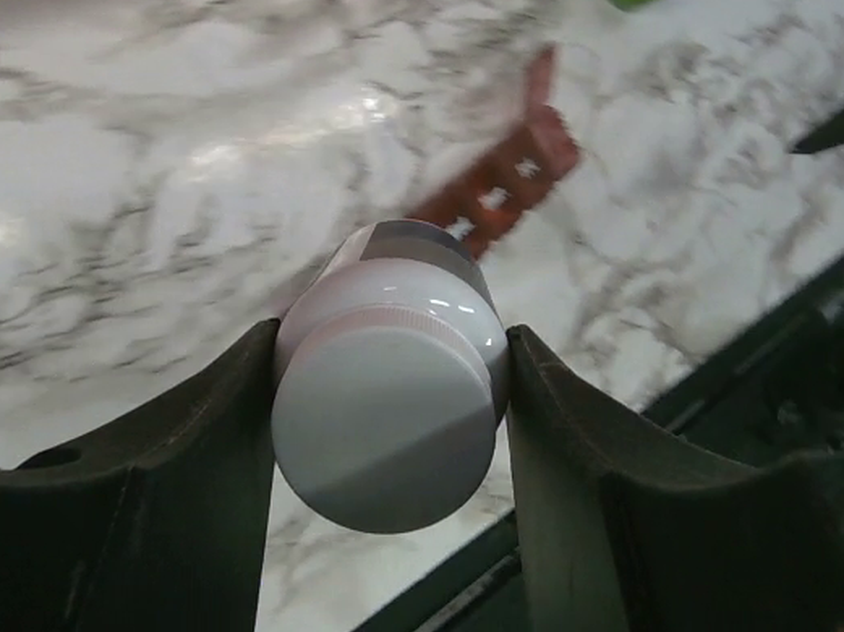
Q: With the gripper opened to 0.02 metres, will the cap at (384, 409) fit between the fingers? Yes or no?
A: no
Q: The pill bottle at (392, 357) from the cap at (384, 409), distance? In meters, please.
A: 0.009 metres
